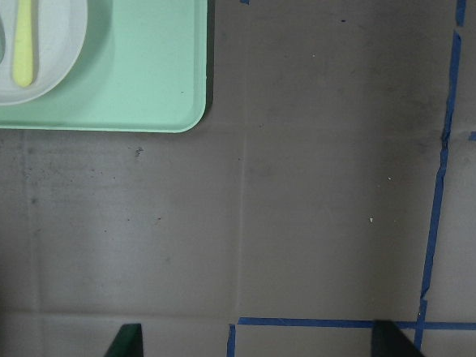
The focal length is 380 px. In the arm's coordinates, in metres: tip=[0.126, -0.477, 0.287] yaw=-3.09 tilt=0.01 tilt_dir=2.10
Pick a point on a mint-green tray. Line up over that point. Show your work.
Mint-green tray: at (136, 79)
Spot straight below the gripper: (238, 217)
Gap right in the image ~ -0.109 m
Gap up in the image ~ 0.159 m
Image right, in the arm's axes = (cos(yaw), sin(yaw)) = (cos(-3.09), sin(-3.09)) = (-0.999, -0.052)
Image up, in the arm's axes = (-sin(yaw), cos(yaw)) = (0.052, -0.999)
Move = gap right * image right + gap up * image up = -0.109 * (-0.999, -0.052) + 0.159 * (0.052, -0.999) = (0.117, -0.153) m
Goal = tip + move = (0.126, -0.477) + (0.117, -0.153) = (0.243, -0.630) m
Length of the move = sqrt(0.117**2 + (-0.153)**2) = 0.193 m
Lined up before the move (within 0.02 m)? 0.193 >= 0.02, so no
